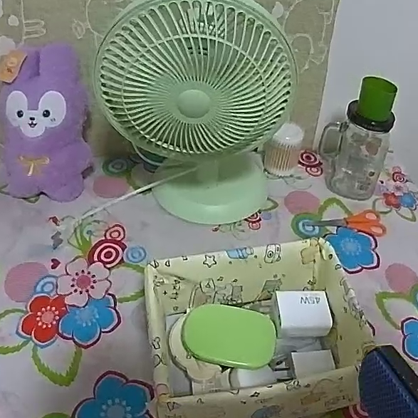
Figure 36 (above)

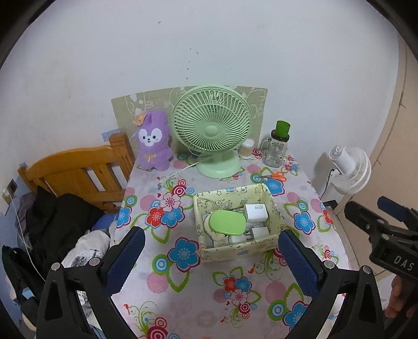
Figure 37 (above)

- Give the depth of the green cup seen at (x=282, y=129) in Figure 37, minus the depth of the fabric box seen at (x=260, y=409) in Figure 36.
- 5.8 in
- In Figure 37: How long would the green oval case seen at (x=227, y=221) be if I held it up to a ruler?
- 3.8 in
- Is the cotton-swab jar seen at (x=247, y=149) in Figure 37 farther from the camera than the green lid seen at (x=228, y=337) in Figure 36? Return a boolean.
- true
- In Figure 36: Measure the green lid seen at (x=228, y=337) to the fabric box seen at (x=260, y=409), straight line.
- 3.2 in
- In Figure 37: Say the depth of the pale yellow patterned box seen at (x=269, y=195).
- 15.6 in
